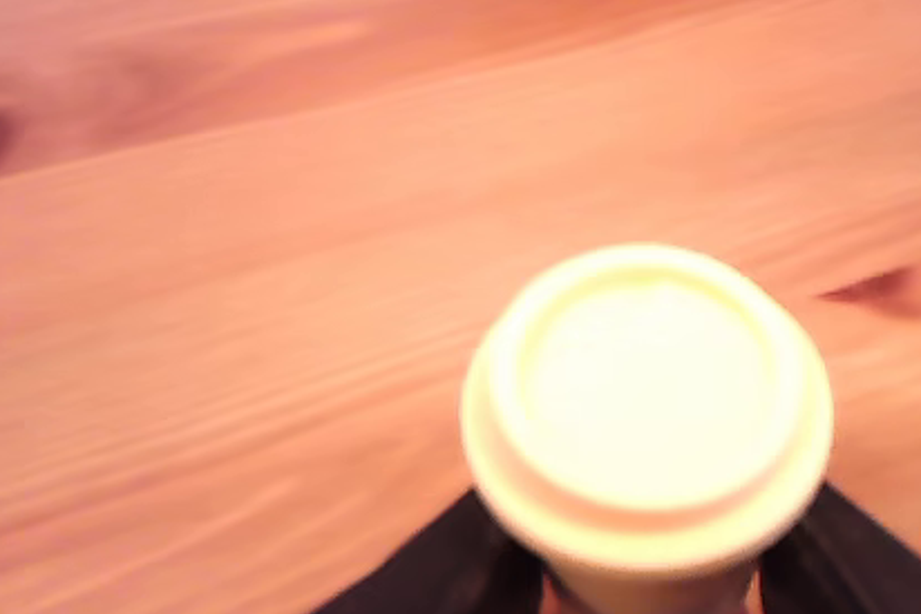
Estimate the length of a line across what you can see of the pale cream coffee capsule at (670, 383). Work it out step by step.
Actual span ~ 3.2 cm
Opposite edges: (550, 566), (741, 277)
Span in pixels = sqrt((741 - 550)**2 + (566 - 277)**2) = 346 px
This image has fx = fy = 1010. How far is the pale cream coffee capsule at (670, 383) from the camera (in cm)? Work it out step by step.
Depth = focal length * actual span / span in pixels = 1010 * 3.2 / 346 = 9.3 cm
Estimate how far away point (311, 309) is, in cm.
18.2
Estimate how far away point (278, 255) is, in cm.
19.3
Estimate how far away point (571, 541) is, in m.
0.08
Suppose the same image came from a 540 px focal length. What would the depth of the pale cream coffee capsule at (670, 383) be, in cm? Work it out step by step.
Depth = focal length * actual span / span in pixels = 540 * 3.2 / 346 = 5.0 cm
